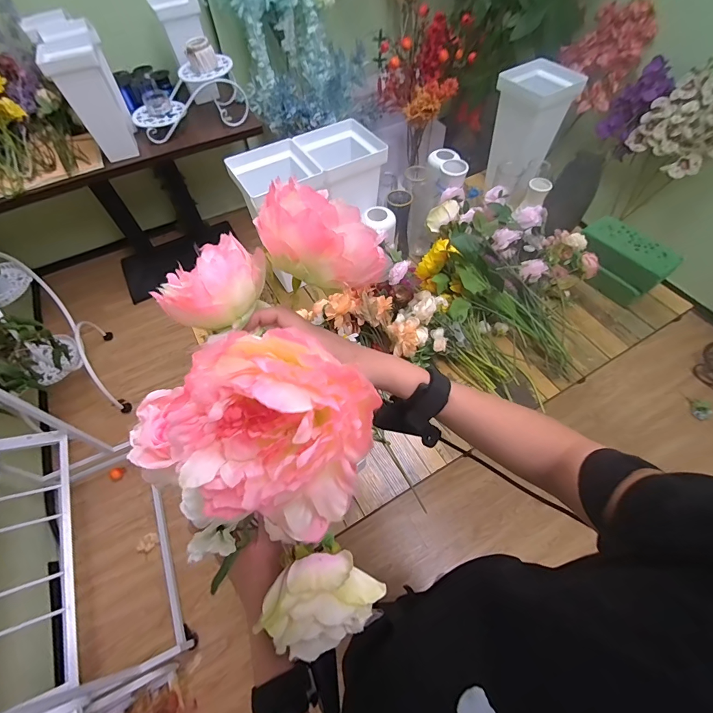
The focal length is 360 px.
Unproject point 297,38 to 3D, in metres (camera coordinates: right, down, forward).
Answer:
(-0.295, -1.576, 1.793)

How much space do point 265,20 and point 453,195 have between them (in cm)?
140.4

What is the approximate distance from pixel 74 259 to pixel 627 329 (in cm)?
245.2

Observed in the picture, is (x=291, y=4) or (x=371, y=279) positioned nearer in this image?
(x=371, y=279)

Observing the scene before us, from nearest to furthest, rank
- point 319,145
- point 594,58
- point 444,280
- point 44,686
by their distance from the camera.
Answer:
point 444,280 → point 319,145 → point 44,686 → point 594,58

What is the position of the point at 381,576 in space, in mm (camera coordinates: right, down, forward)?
(91, 798, 1312)

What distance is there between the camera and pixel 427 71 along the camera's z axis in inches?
71.43

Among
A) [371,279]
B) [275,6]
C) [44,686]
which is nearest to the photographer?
[371,279]

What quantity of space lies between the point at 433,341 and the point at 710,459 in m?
1.501

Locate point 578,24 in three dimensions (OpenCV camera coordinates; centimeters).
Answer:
(105.7, -158.3, 172.3)

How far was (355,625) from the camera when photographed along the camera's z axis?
0.305 metres

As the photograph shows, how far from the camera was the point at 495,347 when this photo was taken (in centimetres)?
92.8

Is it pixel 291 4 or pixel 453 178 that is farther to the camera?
pixel 291 4

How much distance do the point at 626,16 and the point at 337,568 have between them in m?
2.524

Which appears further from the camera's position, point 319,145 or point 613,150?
point 613,150

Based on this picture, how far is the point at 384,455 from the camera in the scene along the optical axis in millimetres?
795

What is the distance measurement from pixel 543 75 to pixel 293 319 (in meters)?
1.278

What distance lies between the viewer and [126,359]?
74.40 inches

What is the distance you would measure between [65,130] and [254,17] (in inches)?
36.52

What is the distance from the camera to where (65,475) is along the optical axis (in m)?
1.136

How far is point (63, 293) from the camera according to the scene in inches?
76.05

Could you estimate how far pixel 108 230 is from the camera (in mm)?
1840

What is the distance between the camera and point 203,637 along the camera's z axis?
119.3 centimetres
